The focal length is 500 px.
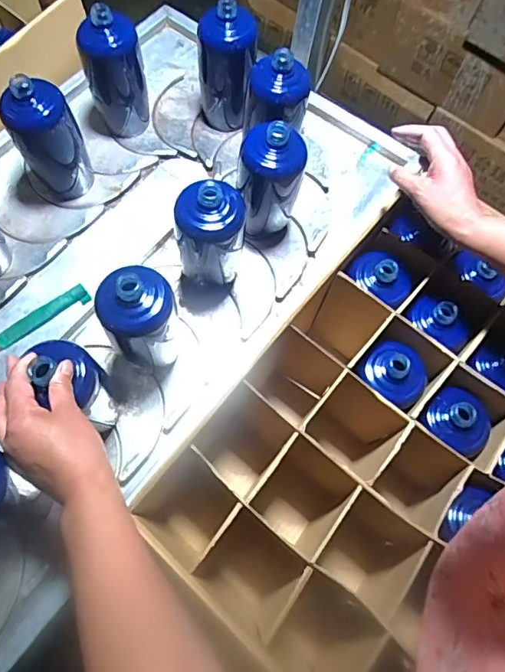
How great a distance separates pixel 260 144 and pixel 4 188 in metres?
0.404

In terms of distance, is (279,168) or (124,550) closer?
(124,550)

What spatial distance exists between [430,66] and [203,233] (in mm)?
1012

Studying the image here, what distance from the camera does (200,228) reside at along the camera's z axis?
0.538 m

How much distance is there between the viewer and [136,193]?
737mm

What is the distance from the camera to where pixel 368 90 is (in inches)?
53.47

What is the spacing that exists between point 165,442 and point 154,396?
6.1cm

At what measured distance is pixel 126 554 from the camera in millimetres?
365

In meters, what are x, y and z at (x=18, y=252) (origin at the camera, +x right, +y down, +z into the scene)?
(-0.329, -0.117, 0.685)

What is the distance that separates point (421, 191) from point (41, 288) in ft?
1.626

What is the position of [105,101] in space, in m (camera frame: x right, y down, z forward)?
(-0.220, -0.351, 0.720)

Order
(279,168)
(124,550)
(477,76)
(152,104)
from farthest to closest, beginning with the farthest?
(477,76), (152,104), (279,168), (124,550)

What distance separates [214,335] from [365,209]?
31.1cm

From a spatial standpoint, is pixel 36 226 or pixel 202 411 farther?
pixel 36 226

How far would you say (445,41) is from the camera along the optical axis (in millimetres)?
1159

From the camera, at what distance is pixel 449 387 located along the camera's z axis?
1.985 ft

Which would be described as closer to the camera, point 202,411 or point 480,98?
point 202,411

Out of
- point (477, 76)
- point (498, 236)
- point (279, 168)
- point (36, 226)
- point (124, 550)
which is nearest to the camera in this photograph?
point (124, 550)

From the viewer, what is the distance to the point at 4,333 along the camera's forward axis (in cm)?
62.7

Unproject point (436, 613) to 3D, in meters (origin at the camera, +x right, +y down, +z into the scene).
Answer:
(0.106, 0.160, 0.304)

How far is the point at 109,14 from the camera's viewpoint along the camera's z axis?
604mm

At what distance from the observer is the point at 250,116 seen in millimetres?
755

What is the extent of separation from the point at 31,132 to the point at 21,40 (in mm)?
225
